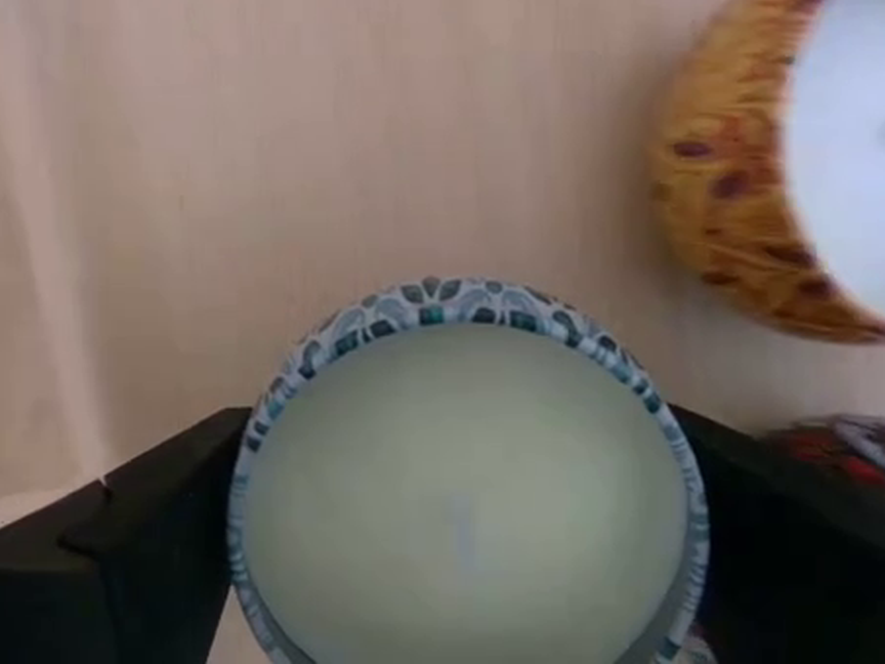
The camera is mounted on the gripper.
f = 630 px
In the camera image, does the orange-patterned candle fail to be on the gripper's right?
no
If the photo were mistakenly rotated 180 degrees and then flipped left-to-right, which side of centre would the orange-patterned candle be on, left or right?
right
